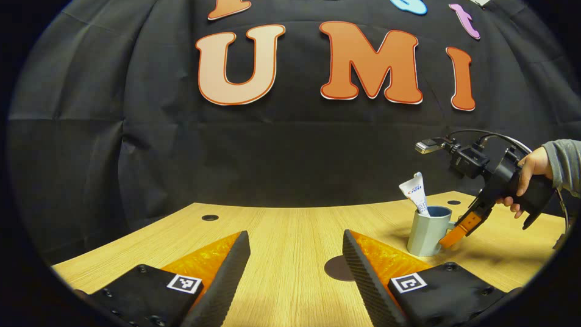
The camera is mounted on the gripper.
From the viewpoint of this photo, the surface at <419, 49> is 0.508 meters away.
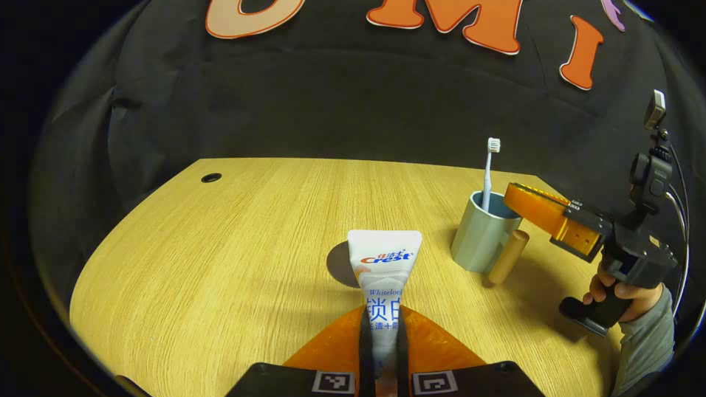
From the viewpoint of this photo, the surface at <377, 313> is 0.113 meters away.
